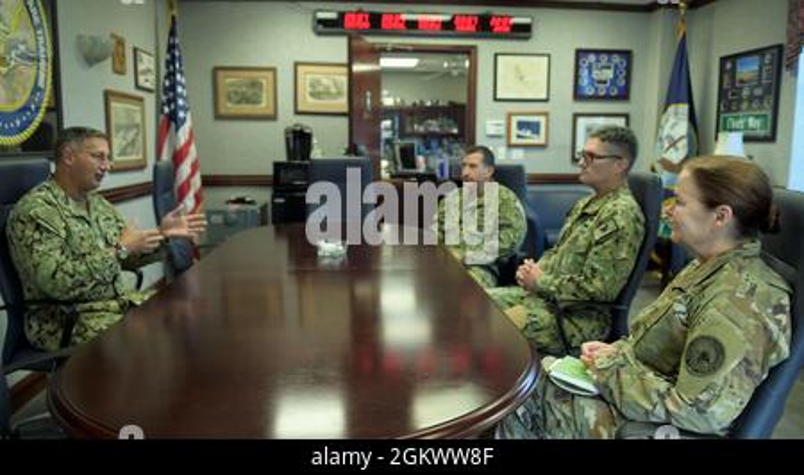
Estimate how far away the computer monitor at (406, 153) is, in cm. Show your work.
Opposite edges: (405, 140), (405, 170)
Physical span ≈ 31.8 cm
Span in pixels = 170 - 140 = 30 px
Focal length ≈ 610 px
Distance from the camera = focal length × physical span / span in pixels = 610 × 31.8 / 30 = 646.6 cm
